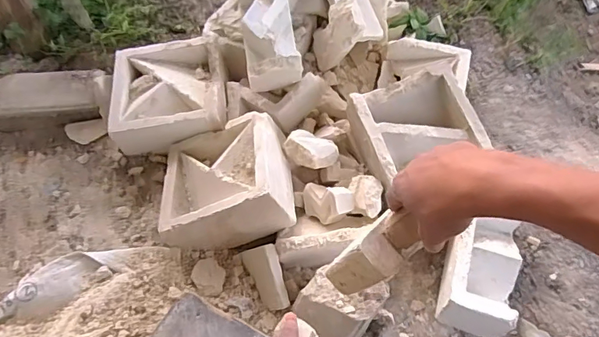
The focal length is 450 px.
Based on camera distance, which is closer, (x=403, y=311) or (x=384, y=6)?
(x=403, y=311)

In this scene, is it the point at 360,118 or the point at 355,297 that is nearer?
the point at 355,297

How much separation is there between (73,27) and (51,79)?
177mm

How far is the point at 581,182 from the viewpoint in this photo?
27.4 cm

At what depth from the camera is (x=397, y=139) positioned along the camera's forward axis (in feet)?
2.50

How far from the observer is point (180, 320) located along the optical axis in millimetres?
654

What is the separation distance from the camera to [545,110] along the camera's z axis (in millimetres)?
986

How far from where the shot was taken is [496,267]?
689mm

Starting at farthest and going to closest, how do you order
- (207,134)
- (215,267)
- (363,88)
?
(363,88) → (207,134) → (215,267)

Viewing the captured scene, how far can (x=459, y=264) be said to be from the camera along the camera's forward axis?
675 mm

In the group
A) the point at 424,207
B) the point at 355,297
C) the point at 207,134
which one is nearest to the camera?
the point at 424,207

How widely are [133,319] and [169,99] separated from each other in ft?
1.26

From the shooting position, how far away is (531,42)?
1.13m

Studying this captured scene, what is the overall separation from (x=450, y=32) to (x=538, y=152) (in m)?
0.36

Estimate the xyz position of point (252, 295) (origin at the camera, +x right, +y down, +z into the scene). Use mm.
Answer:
(-73, 200, 724)

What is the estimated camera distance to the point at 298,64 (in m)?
0.81

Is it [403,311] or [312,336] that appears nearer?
[312,336]

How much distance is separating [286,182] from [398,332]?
0.30 metres

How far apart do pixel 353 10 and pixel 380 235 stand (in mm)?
528

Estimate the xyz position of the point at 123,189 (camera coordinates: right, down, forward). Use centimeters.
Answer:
(-32.0, 3.7, 84.7)

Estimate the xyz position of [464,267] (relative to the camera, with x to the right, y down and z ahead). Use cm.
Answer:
(24.9, 14.8, 67.3)

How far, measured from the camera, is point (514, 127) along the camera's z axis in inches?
36.70

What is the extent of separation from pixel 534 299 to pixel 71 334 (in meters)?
0.72
